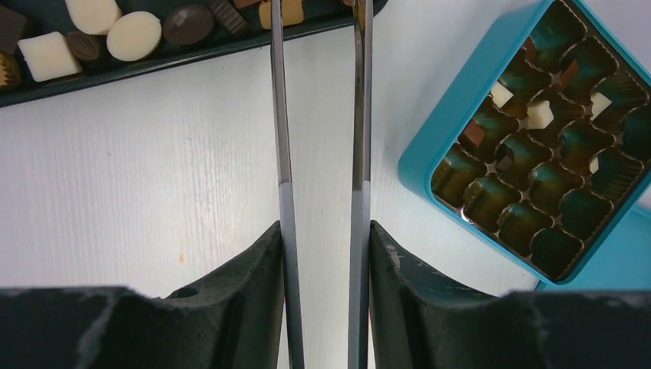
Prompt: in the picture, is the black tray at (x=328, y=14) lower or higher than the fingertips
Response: The black tray at (x=328, y=14) is higher in the picture.

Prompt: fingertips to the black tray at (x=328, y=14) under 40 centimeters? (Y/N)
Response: Y

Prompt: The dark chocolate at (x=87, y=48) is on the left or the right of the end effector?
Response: The answer is left.

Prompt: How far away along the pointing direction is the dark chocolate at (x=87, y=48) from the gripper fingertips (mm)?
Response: 139 millimeters in the pointing direction.

